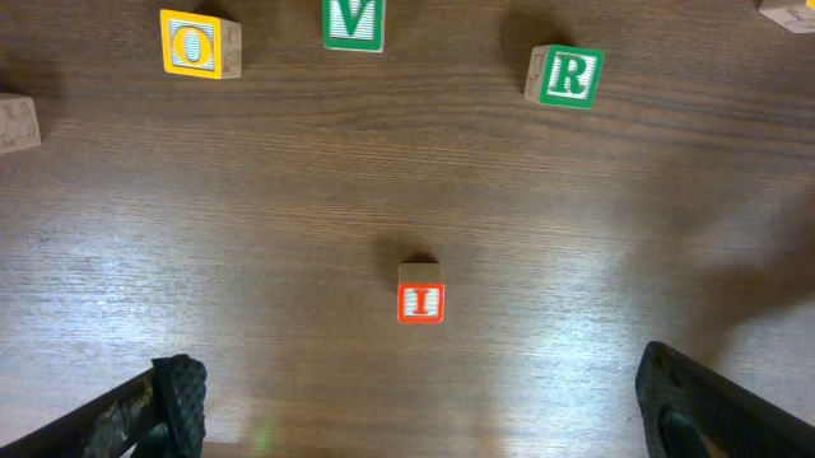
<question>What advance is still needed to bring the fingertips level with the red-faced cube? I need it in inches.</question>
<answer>around 6.5 inches</answer>
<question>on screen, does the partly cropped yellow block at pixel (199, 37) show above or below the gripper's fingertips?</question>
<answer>above</answer>
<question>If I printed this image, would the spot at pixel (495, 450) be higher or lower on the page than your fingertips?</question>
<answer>lower</answer>
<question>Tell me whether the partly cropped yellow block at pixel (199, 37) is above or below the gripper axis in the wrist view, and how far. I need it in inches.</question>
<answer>up: 2.7 inches</answer>
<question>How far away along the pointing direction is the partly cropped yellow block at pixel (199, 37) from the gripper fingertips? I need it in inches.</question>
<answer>around 6.4 inches</answer>
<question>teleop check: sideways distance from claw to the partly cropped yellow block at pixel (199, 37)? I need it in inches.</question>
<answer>left: 4.3 inches</answer>
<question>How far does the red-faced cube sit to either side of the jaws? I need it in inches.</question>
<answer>right: 0.3 inches</answer>
